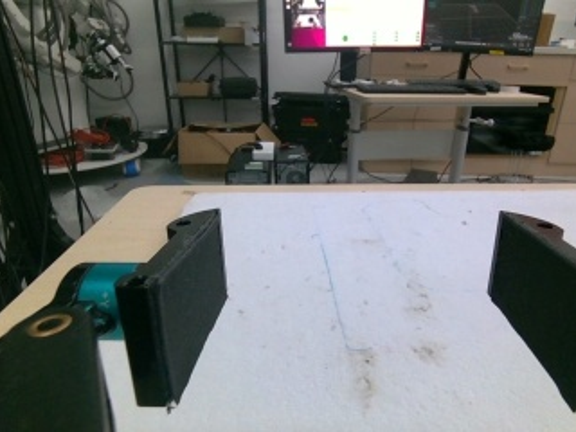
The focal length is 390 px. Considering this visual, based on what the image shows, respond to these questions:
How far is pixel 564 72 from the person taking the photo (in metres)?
2.399

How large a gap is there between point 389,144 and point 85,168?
1.774 meters

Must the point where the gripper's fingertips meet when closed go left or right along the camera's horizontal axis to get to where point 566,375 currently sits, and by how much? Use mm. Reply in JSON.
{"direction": "right", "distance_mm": 36}

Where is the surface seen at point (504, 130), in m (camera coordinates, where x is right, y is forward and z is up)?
(1.435, 2.459, 0.566)

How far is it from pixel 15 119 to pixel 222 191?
0.844 m

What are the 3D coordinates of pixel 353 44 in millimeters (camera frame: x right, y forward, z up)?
(283, 1645, 734)

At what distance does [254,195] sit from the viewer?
448mm

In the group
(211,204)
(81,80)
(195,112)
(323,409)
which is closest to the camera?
(323,409)

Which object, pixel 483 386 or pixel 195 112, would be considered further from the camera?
pixel 195 112

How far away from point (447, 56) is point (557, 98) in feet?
2.706

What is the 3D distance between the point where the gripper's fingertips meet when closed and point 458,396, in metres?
0.126

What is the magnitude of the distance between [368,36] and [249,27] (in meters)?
1.486

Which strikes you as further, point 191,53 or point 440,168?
point 191,53

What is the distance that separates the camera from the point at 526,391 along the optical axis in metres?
0.184

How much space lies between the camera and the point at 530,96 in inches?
60.06

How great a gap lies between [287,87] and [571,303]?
3220 millimetres

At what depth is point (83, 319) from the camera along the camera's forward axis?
65 mm

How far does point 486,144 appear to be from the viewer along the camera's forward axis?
99.03 inches

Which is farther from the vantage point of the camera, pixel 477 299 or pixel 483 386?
pixel 477 299

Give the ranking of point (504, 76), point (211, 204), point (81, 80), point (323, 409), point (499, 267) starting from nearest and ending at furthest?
point (499, 267)
point (323, 409)
point (211, 204)
point (504, 76)
point (81, 80)

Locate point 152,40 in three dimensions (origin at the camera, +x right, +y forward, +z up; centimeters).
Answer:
(-97.1, 289.3, 126.7)

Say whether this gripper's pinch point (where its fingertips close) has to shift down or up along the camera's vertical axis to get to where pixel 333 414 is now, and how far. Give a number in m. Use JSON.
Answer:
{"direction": "down", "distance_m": 0.085}

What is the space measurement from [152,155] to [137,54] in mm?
730

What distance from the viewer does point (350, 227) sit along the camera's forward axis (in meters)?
0.364

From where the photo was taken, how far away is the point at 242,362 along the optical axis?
0.693ft

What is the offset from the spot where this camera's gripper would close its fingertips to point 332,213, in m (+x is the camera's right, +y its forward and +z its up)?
(0.026, 0.283, 0.010)

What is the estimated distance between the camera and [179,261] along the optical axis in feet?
0.260
